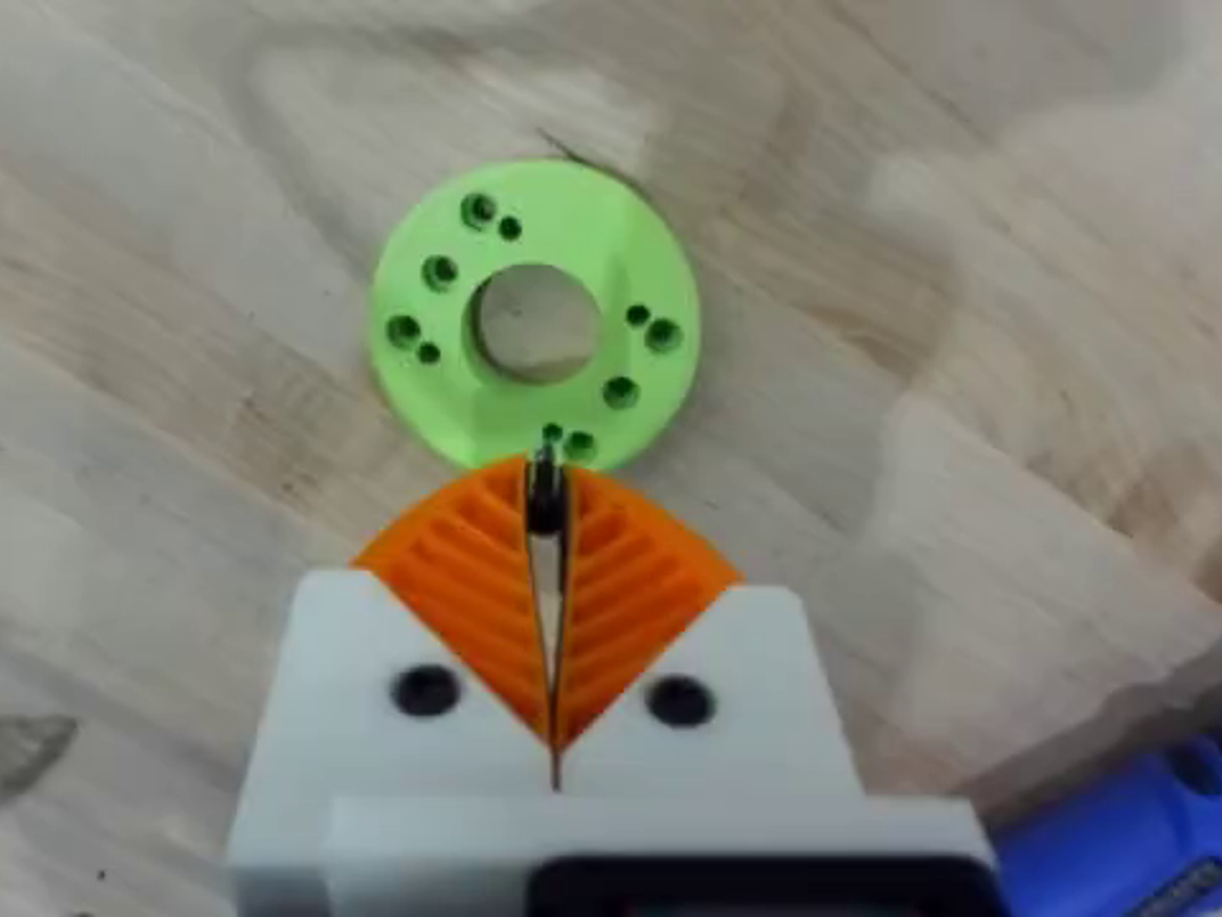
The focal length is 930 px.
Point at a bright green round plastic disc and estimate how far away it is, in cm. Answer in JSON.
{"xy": [548, 212], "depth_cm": 23.7}
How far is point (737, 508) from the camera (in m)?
0.28
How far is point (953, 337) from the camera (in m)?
0.26
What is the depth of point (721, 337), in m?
0.27
